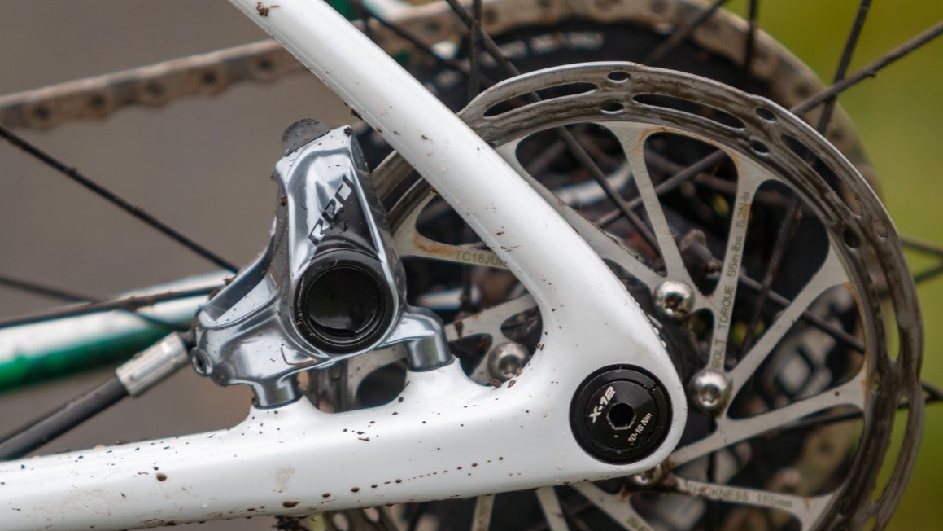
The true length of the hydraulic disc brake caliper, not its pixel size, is 6.9 centimetres.
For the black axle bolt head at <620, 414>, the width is 2.4 centimetres.
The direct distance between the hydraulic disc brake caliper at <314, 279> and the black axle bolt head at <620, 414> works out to 8.0 centimetres.
